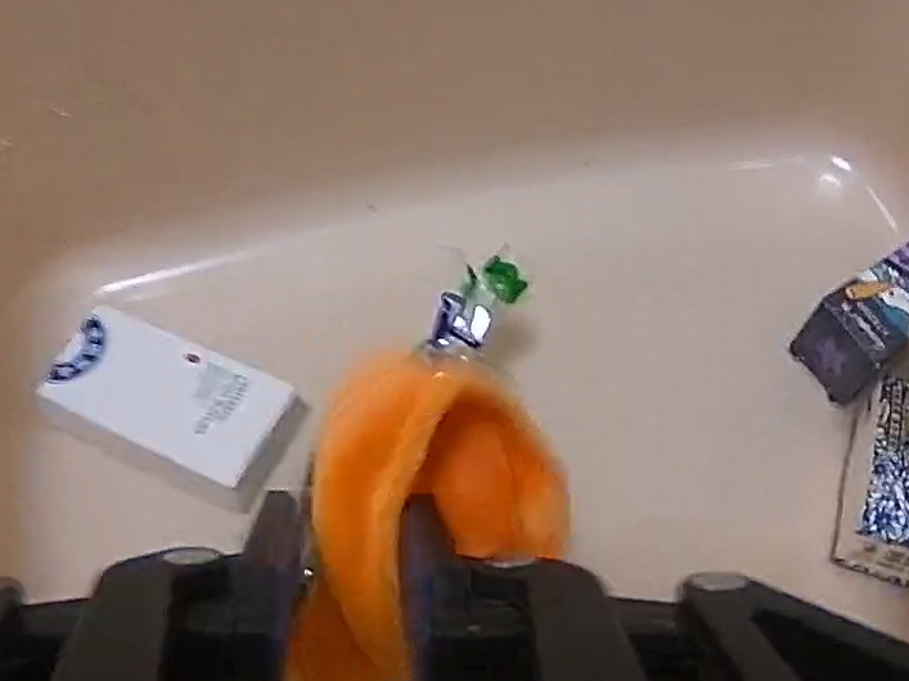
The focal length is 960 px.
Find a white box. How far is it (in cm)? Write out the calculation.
Pixel: (131, 387)
Edges: (139, 462), (195, 343)
Apparent span = √((195 - 139)² + (462 - 343)²) = 132 px
Physical span ≈ 3.3 cm
Depth = focal length × physical span / apparent span = 960 × 3.3 / 132 = 24.0 cm
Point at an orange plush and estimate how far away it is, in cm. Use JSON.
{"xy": [417, 422], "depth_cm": 14.9}
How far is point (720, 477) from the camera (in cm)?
22.1
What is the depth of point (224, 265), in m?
0.262
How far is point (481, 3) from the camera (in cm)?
23.1
